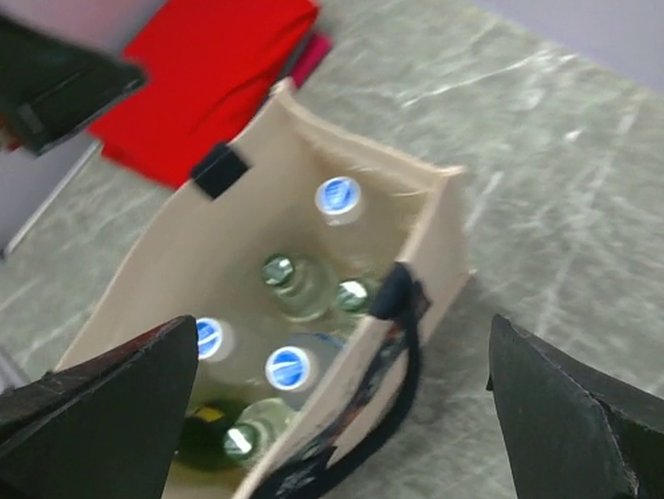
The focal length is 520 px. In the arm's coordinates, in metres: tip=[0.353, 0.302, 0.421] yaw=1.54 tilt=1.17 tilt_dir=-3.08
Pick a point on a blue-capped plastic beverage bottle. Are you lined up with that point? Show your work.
Blue-capped plastic beverage bottle: at (297, 365)
Spot straight below the gripper: (442, 389)
Gap right in the picture ~ -0.084 m
Gap up in the picture ~ 0.007 m
Picture right, in the arm's axes = (cos(yaw), sin(yaw)) = (cos(1.54), sin(1.54)) = (0.031, 1.000)
Picture up, in the arm's axes = (-sin(yaw), cos(yaw)) = (-1.000, 0.031)
Move = gap right * picture right + gap up * picture up = -0.084 * (0.031, 1.000) + 0.007 * (-1.000, 0.031) = (-0.010, -0.084) m
Goal = tip + move = (0.353, 0.302) + (-0.010, -0.084) = (0.343, 0.218) m
Distance to move = sqrt((-0.010)**2 + (-0.084)**2) = 0.085 m
Lined up (within 0.02 m)? 0.085 >= 0.02, so no
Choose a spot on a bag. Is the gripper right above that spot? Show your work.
Bag: at (244, 209)
Spot straight below the gripper: (442, 389)
Gap right in the picture ~ -0.133 m
Gap up in the picture ~ 0.127 m
Picture right, in the arm's axes = (cos(yaw), sin(yaw)) = (cos(1.54), sin(1.54)) = (0.031, 1.000)
Picture up, in the arm's axes = (-sin(yaw), cos(yaw)) = (-1.000, 0.031)
Move = gap right * picture right + gap up * picture up = -0.133 * (0.031, 1.000) + 0.127 * (-1.000, 0.031) = (-0.131, -0.129) m
Goal = tip + move = (0.353, 0.302) + (-0.131, -0.129) = (0.222, 0.173) m
Distance to move = sqrt((-0.131)**2 + (-0.129)**2) = 0.184 m
Lined up (within 0.02 m)? 0.184 >= 0.02, so no
